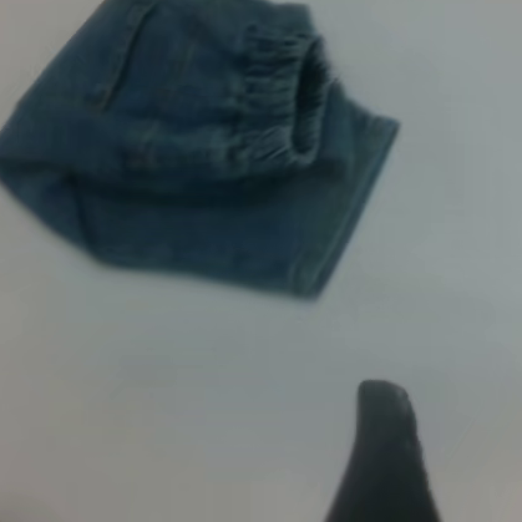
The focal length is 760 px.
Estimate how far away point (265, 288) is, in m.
0.537
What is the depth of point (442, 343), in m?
0.516
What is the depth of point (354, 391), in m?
0.497
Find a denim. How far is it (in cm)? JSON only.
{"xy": [189, 138], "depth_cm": 54.9}
